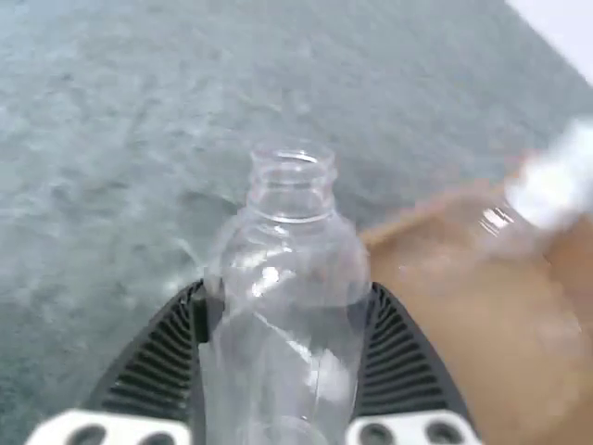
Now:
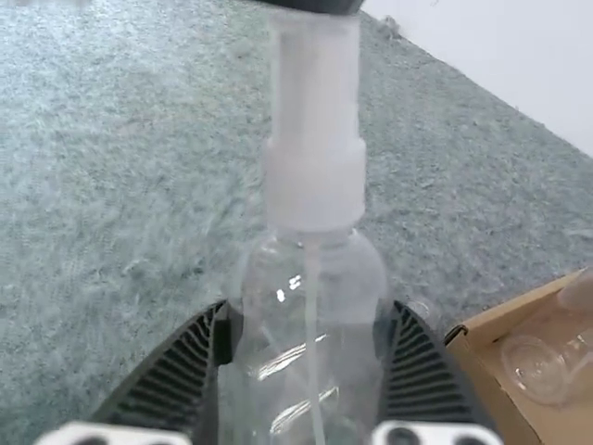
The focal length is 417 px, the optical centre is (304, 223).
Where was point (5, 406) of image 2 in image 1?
out of view
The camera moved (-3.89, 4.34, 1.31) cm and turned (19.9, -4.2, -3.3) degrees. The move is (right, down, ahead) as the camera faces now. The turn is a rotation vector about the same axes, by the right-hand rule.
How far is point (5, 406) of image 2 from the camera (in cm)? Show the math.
In image 1: out of view, so can't triangulate
Depth by eye ≈ 18.3 cm
